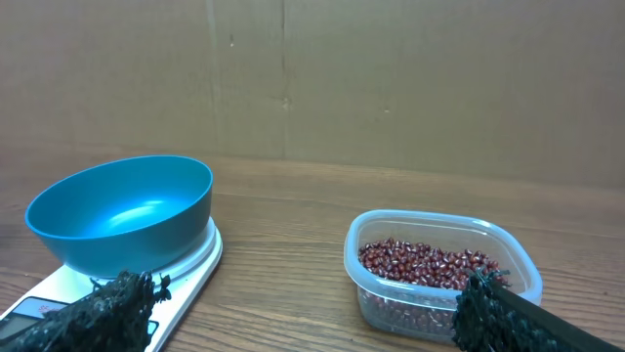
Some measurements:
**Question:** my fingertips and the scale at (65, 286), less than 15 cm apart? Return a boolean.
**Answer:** False

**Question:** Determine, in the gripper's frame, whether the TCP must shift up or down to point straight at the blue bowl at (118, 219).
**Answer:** Down

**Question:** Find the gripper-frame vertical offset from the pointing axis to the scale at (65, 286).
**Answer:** Down 15.6 cm

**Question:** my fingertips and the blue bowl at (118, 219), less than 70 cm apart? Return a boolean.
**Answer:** True

